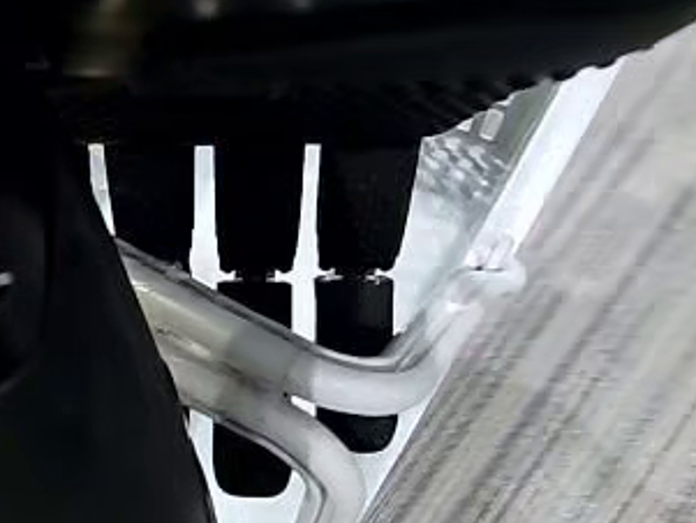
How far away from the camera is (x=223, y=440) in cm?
11.3

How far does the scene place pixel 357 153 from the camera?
0.103 m

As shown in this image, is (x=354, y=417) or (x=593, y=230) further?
(x=593, y=230)

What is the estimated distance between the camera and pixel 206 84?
0.067m

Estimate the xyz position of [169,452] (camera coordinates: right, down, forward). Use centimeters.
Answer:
(-1.9, 2.1, 7.3)

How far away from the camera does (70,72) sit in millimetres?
60

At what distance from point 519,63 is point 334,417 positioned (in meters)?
0.079

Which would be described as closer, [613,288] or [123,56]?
[123,56]

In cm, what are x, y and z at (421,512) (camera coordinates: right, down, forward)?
(6.3, 21.4, 59.7)

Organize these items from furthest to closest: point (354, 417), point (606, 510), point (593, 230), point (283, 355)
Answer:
point (593, 230)
point (606, 510)
point (354, 417)
point (283, 355)

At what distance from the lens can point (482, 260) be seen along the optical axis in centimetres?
19.9

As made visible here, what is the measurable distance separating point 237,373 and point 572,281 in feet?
1.987

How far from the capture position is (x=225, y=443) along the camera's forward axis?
113mm

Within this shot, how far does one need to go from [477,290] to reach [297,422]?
0.281 feet

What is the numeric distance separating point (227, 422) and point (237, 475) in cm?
1.8

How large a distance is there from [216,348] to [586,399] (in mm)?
580

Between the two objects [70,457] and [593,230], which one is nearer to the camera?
[70,457]

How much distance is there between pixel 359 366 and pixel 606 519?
0.554m

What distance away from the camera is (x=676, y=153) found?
2.366 feet

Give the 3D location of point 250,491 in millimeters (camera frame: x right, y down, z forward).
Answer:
(-18, 43, 125)

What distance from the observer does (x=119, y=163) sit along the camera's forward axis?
10.0cm

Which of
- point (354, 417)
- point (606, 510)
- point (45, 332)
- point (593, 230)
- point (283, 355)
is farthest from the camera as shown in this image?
point (593, 230)

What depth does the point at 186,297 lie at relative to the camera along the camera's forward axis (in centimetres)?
10.7
